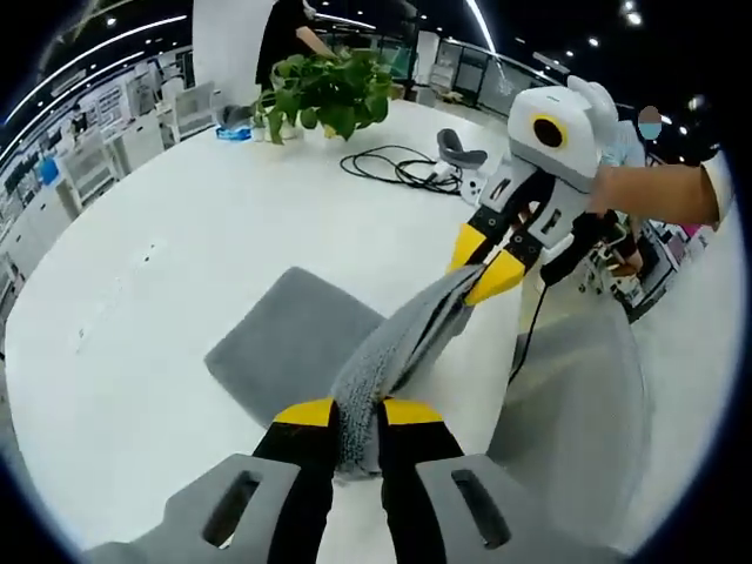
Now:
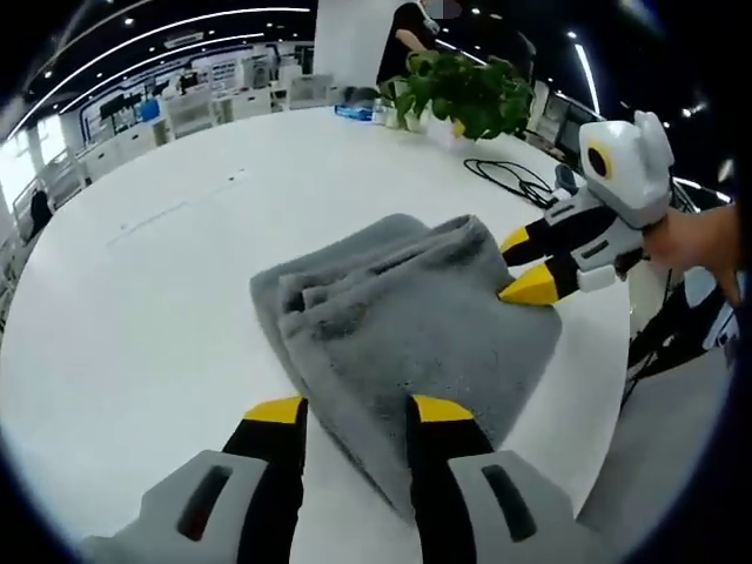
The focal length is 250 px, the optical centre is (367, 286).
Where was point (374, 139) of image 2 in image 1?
[256, 161]
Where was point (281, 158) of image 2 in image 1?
[179, 218]
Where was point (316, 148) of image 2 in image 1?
[206, 195]
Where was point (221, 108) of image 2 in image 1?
[114, 148]
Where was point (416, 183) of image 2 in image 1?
[294, 211]
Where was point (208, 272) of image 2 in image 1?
[166, 354]
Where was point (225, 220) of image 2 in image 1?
[158, 304]
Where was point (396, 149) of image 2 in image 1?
[275, 171]
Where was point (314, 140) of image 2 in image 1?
[202, 184]
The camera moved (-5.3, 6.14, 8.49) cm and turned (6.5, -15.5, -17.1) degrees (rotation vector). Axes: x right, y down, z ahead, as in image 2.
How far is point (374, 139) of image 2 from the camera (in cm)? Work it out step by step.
Same point in image 1: (256, 161)
Lens distortion: too large to triangulate
Depth by eye ≈ 52.8 cm
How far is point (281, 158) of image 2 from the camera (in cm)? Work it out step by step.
Same point in image 1: (179, 218)
Lens distortion: too large to triangulate
Depth by eye ≈ 40.1 cm
